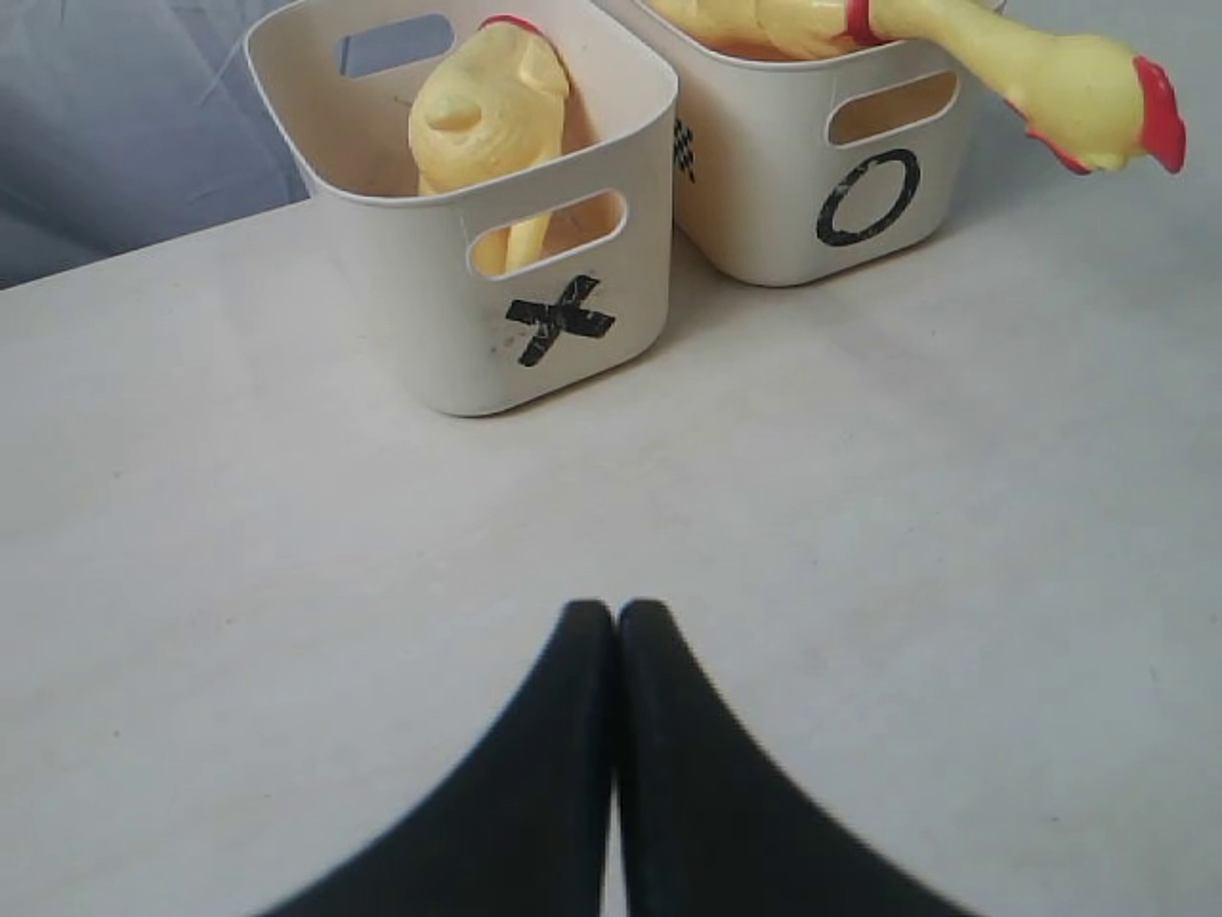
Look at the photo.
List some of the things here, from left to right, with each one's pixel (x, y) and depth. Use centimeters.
beige plastic bin: [464, 342], 45.2 cm
yellow rubber chicken: [493, 107], 49.5 cm
beige plastic bin: [789, 172], 47.6 cm
yellow rubber chicken: [1098, 104], 36.9 cm

